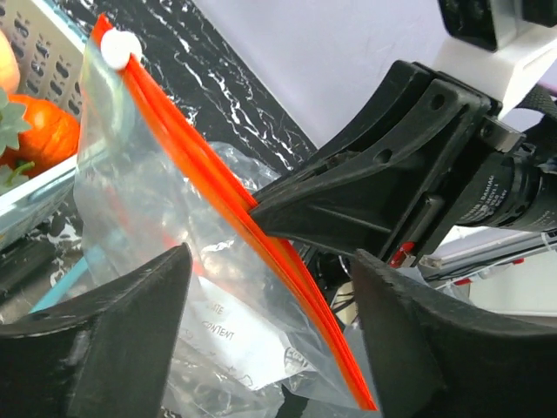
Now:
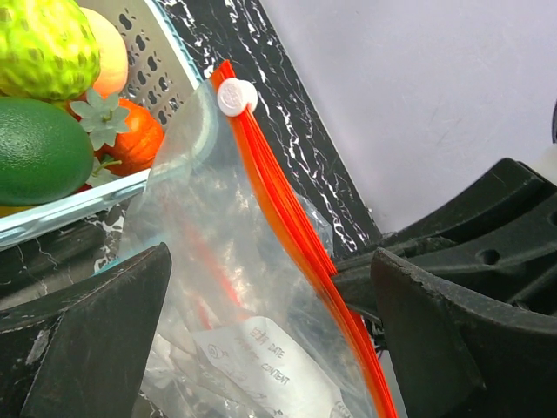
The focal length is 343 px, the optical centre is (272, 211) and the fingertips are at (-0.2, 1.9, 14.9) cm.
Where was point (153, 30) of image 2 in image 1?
[30, 11]
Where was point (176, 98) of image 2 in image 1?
[78, 80]
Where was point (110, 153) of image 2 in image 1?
[23, 158]
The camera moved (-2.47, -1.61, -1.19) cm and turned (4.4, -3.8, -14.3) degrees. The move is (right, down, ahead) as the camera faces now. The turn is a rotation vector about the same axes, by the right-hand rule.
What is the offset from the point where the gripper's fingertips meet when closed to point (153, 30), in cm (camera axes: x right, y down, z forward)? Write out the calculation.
In image 1: (30, 11)
Lens distortion: small
Corrected for the turn = (30, 11) rotated by (-4.4, 3.8, 14.3) degrees = (120, 5)
Disparity in x = 120 - 153 = -33 px
Pixels from centre = 120 - 272 = -152 px
Depth = (focal length · move right - pixels from centre · move ahead) / disparity = (343 · (-2.47) - (-152) · (-1.19)) / (-33) = (-847.21 - 180.88) / (-33) = -1028.09 / (-33) = 31.2 cm
Right of the camera ≈ -11.0 cm
Down from the camera ≈ -16.7 cm
Offset = (right, down, depth) - fingertips = (-11.0, -16.7, 31.2) - (-0.2, 1.9, 14.9) = (-10.8, -18.6, 16.3) cm
If I closed now, would that point be between the fingertips? no
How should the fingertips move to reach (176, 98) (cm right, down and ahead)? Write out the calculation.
In image 1: (78, 80)
Lens distortion: small
Corrected for the turn = (78, 80) rotated by (-4.4, 3.8, 14.3) degrees = (144, 75)
Disparity in x = 144 - 176 = -32 px
Pixels from centre = 144 - 272 = -128 px
Depth = (focal length · move right - pixels from centre · move ahead) / disparity = (343 · (-2.47) - (-128) · (-1.19)) / (-32) = (-847.21 - 152.32) / (-32) = -999.53 / (-32) = 31.2 cm
Right of the camera = (x - centre x) · depth / focal length = (176 - 272) · 31.2 / 343 = -8.7 cm
Down from the camera = (y - centre y) · depth / focal length = (98 - 211) · 31.2 / 343 = -10.3 cm
Offset = (right, down, depth) - fingertips = (-8.7, -10.3, 31.2) - (-0.2, 1.9, 14.9) = (-8.5, -12.2, 16.3) cm
If I closed now, would that point be between the fingertips? no
